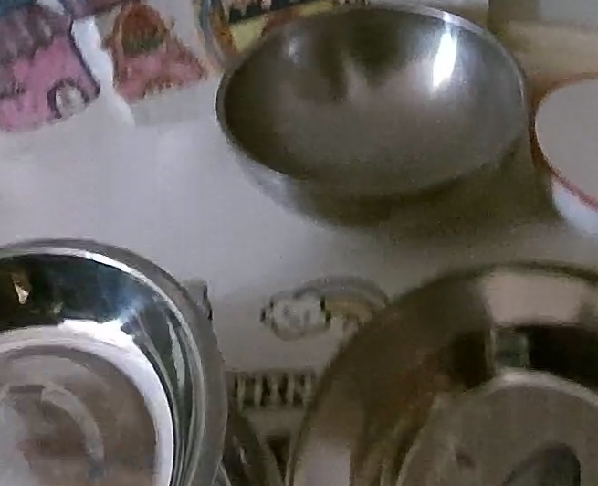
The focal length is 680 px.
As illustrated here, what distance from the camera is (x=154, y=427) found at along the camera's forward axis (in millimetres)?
179

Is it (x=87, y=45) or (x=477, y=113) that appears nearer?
(x=477, y=113)

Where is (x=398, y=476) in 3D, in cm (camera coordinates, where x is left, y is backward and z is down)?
(-3.5, -21.7, 7.6)

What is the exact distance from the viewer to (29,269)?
0.209m

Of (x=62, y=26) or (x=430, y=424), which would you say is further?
(x=62, y=26)

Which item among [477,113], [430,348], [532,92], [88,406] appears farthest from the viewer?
[532,92]

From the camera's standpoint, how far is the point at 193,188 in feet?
1.087

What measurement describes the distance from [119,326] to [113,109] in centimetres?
20.3

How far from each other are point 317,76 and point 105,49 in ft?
0.384

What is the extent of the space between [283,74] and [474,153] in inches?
3.75

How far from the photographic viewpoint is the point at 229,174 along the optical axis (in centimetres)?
33.3

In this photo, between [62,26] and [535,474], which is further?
[62,26]

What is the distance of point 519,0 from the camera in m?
0.330

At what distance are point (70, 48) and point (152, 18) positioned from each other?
0.160ft

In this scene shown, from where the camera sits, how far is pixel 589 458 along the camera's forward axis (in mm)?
213

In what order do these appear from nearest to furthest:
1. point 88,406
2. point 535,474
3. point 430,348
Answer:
point 88,406
point 535,474
point 430,348

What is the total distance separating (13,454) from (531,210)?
23.2 cm

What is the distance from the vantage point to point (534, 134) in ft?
0.884

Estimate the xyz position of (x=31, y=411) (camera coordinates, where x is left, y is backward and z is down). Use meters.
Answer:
(0.082, -0.192, 0.051)

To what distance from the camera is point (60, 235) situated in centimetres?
32.5

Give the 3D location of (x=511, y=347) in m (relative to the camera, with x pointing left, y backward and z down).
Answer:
(-0.078, -0.235, 0.034)

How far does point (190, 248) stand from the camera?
0.306m
